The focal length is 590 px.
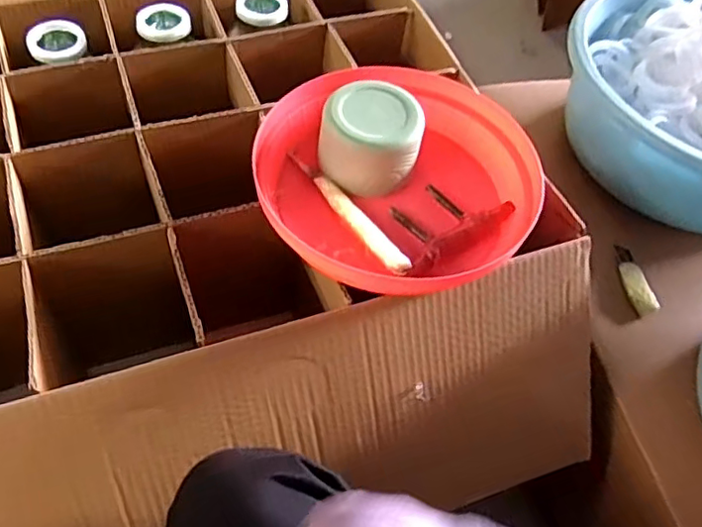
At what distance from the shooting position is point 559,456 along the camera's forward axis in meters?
0.614

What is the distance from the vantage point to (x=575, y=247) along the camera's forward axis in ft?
1.723

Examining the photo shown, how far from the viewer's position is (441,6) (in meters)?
1.607

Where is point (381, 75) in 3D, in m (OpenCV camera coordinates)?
(0.030, -0.183, 0.580)

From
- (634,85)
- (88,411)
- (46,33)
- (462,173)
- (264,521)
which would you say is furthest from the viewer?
(634,85)

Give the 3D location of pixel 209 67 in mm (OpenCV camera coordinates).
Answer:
(-158, -219, 654)

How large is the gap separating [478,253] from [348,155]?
0.132m

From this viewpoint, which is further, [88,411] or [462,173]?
[462,173]

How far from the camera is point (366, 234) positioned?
0.481 metres

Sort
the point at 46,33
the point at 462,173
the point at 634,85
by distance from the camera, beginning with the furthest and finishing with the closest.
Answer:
the point at 634,85
the point at 46,33
the point at 462,173

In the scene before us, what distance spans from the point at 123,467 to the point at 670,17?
81.1 cm

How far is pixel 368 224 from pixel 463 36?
1.270 metres

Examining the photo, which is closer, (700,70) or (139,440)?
(139,440)

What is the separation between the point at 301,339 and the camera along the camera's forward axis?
17.70 inches

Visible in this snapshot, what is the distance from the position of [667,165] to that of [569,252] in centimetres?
21.9

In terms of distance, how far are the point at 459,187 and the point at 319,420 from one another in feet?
0.763

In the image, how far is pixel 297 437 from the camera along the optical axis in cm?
47.1

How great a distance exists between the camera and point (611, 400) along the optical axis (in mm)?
606

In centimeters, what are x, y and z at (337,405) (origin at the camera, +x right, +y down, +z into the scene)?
(-1.1, 11.5, 47.8)

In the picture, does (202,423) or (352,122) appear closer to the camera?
(202,423)

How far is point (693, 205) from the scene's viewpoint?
674mm

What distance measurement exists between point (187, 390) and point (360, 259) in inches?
6.55

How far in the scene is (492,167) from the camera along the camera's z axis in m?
0.545
